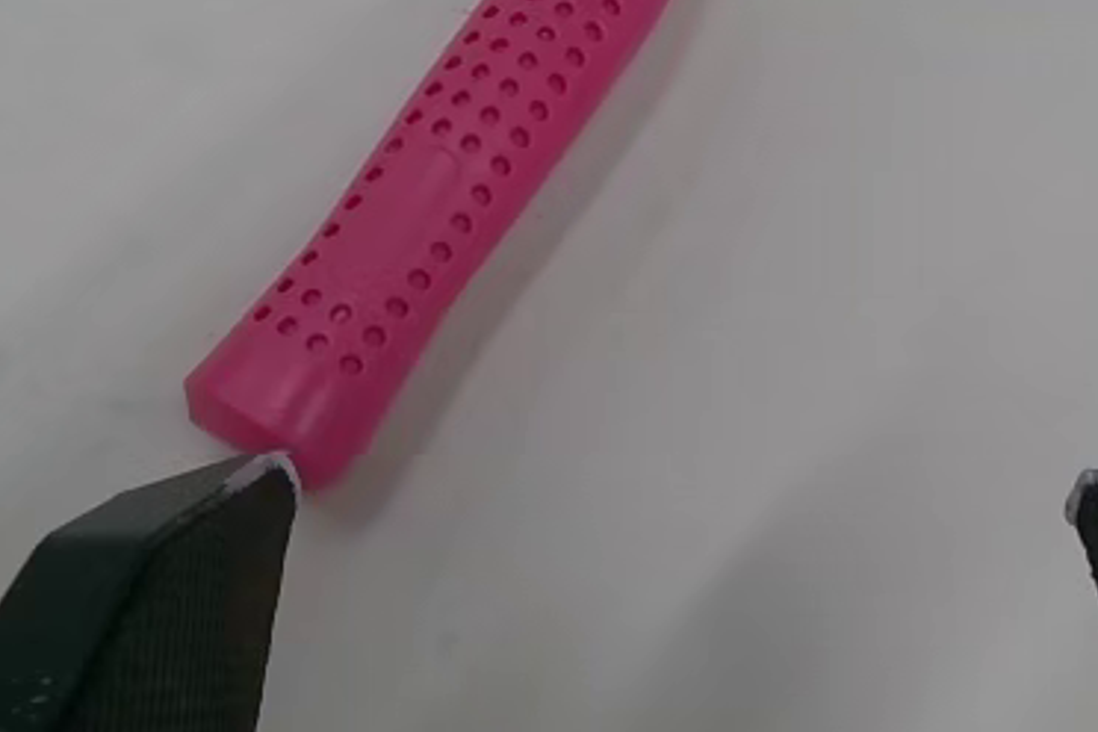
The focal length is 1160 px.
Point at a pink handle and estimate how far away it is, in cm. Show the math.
Pixel: (302, 376)
Edges: (399, 112), (520, 207)
Span in the image = sqrt((520 - 399)^2 + (207 - 112)^2) = 154 px
Actual span: about 1.9 cm
Depth = focal length * actual span / span in the image = 1160 * 1.9 / 154 = 14.3 cm
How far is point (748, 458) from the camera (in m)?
0.154
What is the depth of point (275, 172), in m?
0.151
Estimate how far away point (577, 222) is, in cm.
15.8
